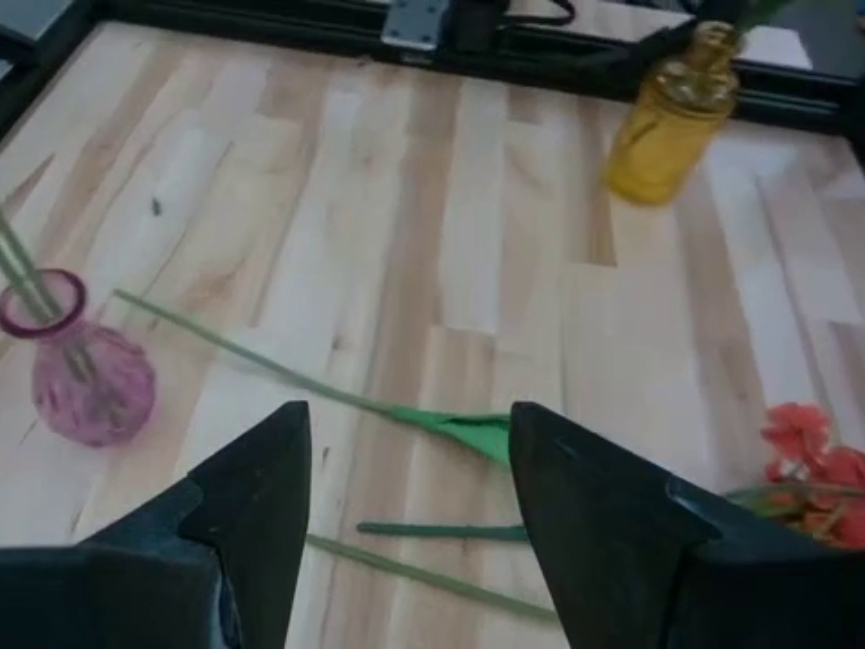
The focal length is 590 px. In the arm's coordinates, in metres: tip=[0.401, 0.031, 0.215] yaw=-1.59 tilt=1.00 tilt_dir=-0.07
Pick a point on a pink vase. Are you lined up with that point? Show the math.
Pink vase: at (83, 368)
Spot straight below the gripper: (345, 641)
Offset right in the image ≈ -0.129 m
Offset up in the image ≈ 0.102 m
Image right, in the arm's axes = (cos(yaw), sin(yaw)) = (cos(-1.59), sin(-1.59)) = (-0.019, -1.000)
Image up, in the arm's axes = (-sin(yaw), cos(yaw)) = (1.000, -0.019)
Move = offset right * image right + offset up * image up = -0.129 * (-0.019, -1.000) + 0.102 * (1.000, -0.019) = (0.104, 0.127) m
Target = tip + move = (0.401, 0.031) + (0.104, 0.127) = (0.505, 0.158) m
Length of the move = sqrt(0.104^2 + 0.127^2) = 0.164 m
Lined up (within 0.02 m)? 0.164 >= 0.02, so no
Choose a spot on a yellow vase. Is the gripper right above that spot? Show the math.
Yellow vase: at (671, 118)
Spot straight below the gripper: (345, 641)
Offset right in the image ≈ 0.224 m
Offset up in the image ≈ 0.320 m
Image right, in the arm's axes = (cos(yaw), sin(yaw)) = (cos(-1.59), sin(-1.59)) = (-0.019, -1.000)
Image up, in the arm's axes = (-sin(yaw), cos(yaw)) = (1.000, -0.019)
Move = offset right * image right + offset up * image up = 0.224 * (-0.019, -1.000) + 0.320 * (1.000, -0.019) = (0.316, -0.230) m
Target = tip + move = (0.401, 0.031) + (0.316, -0.230) = (0.717, -0.199) m
Length of the move = sqrt(0.316^2 + (-0.230)^2) = 0.391 m
Lined up (within 0.02 m)? 0.391 >= 0.02, so no
